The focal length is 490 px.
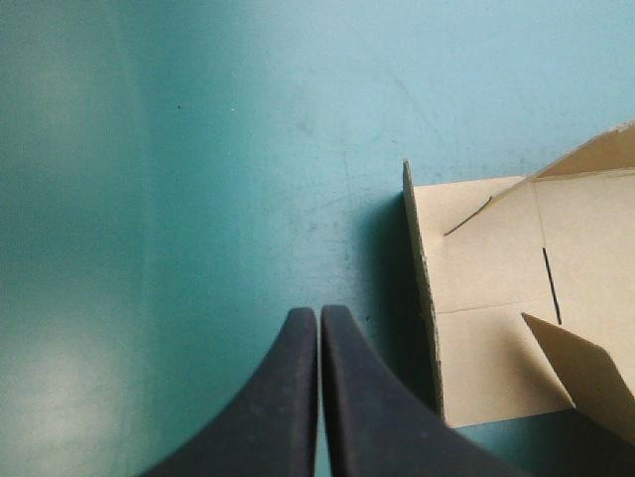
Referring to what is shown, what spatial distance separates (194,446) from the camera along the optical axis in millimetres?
65

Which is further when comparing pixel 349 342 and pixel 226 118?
pixel 226 118

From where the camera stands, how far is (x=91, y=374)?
0.340 m

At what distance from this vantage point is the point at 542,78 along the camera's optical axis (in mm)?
418

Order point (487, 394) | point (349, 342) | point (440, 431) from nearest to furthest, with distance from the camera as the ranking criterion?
point (440, 431), point (349, 342), point (487, 394)

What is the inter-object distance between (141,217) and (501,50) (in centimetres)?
32.5

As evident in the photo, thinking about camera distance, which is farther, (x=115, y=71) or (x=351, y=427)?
(x=115, y=71)

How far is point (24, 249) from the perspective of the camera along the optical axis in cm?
35.2

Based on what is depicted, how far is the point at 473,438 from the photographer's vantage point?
1.165 ft

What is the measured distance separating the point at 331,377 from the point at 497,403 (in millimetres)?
314

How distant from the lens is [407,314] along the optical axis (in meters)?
0.370

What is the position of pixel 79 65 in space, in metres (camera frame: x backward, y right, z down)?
(-0.383, -0.181, -0.115)

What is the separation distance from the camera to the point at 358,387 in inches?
3.17

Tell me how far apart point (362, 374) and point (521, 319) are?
325 mm

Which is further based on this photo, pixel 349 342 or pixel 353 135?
pixel 353 135

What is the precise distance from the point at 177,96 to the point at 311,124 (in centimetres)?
10.7

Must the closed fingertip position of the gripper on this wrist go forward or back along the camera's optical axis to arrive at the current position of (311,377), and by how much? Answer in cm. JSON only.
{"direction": "back", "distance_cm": 3.0}

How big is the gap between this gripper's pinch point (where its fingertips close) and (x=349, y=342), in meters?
0.026

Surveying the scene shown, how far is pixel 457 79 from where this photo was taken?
0.411 metres

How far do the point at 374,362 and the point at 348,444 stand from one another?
2.5 centimetres

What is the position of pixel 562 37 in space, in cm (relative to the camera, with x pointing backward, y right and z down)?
(-42.8, 21.4, -15.3)

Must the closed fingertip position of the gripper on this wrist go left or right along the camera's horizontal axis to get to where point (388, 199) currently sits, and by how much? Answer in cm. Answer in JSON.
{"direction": "right", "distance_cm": 5.7}

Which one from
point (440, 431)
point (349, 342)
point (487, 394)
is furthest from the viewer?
point (487, 394)

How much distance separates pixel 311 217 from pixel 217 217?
71mm

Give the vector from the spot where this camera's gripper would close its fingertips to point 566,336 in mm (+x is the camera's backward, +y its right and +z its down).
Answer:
(-168, 145, 40)

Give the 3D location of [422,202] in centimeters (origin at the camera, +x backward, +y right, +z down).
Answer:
(-38.4, 8.5, -0.9)

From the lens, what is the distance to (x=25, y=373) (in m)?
0.337
